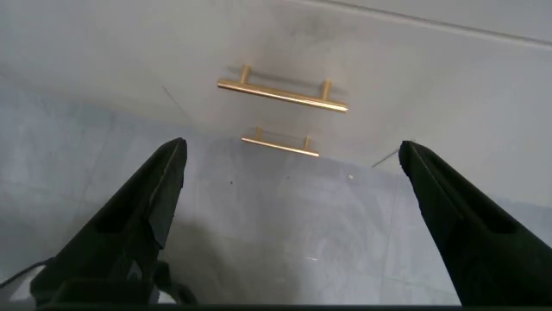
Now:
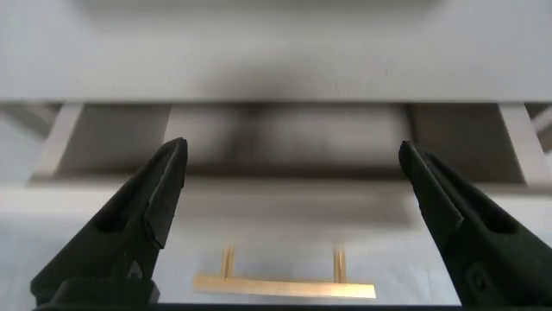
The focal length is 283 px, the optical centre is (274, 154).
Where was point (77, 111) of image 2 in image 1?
out of view
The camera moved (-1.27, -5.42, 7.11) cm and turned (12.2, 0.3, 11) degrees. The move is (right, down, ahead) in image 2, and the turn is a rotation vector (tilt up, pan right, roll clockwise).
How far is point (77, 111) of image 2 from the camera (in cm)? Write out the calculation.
Same point in image 1: out of view, so can't triangulate
Depth ~ 22.4 cm
